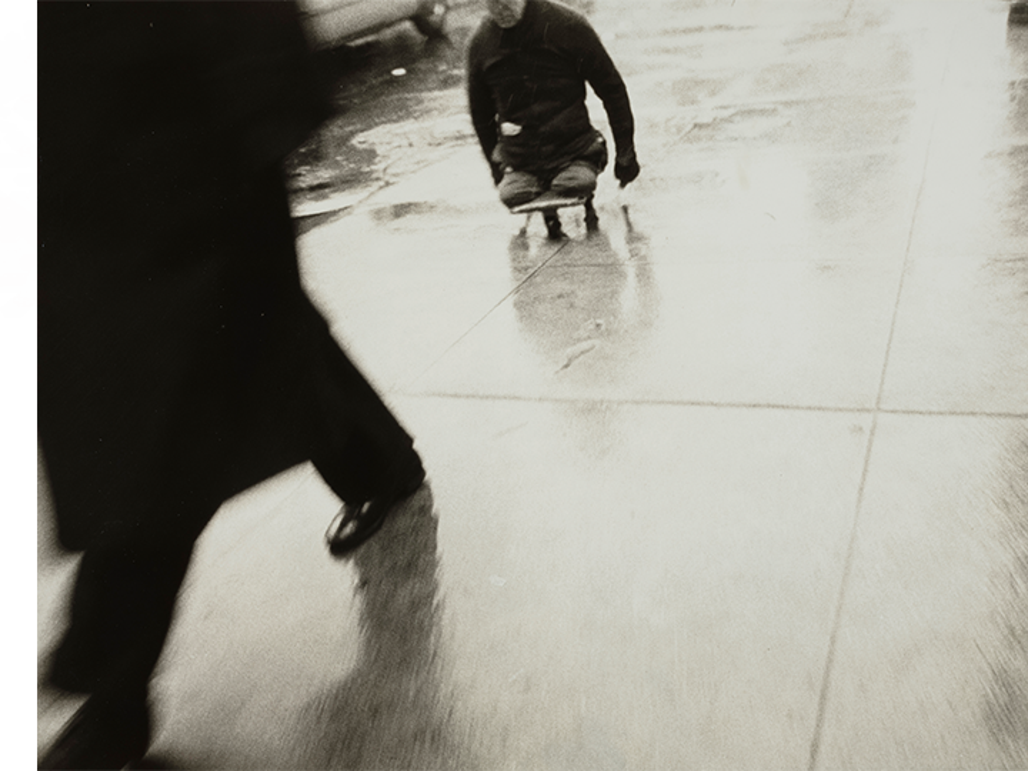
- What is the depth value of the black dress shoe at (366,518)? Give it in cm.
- ~183 centimetres.
